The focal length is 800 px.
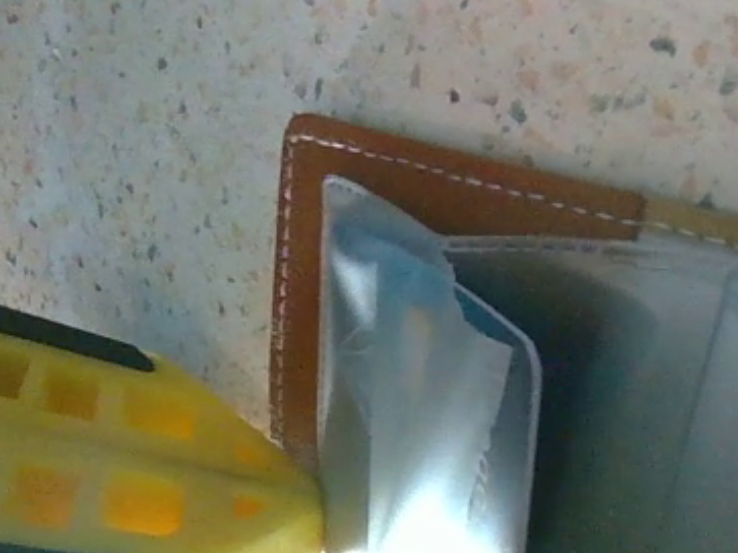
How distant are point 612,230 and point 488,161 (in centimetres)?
1.9

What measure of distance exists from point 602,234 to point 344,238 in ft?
0.129

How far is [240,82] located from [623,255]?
7.4 centimetres

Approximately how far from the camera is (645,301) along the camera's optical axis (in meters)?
0.082

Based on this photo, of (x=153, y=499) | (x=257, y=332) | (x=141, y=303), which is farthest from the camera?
(x=141, y=303)

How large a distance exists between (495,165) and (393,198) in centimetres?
1.7

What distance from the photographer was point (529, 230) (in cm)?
9.3

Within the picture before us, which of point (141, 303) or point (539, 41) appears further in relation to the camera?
point (141, 303)

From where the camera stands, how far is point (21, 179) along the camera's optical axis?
0.199 meters

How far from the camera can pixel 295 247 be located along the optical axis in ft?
0.407

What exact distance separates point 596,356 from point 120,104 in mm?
111

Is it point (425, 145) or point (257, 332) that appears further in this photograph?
point (257, 332)

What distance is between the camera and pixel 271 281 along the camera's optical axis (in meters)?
0.134

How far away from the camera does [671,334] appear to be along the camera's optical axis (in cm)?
8.0

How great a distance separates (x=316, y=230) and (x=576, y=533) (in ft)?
0.187

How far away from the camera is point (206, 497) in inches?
4.41

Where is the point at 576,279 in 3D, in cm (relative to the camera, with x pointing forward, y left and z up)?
(8.8, -2.3, 0.0)

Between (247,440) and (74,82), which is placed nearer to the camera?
(247,440)

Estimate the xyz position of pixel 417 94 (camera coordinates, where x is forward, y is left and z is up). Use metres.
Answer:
(0.105, -0.007, 0.024)

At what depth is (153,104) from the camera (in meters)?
0.152

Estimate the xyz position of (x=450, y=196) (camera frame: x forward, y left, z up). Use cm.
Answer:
(10.1, -1.0, 1.0)

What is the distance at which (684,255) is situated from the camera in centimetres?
7.9

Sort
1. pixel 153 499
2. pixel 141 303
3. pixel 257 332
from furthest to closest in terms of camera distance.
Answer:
pixel 141 303, pixel 257 332, pixel 153 499
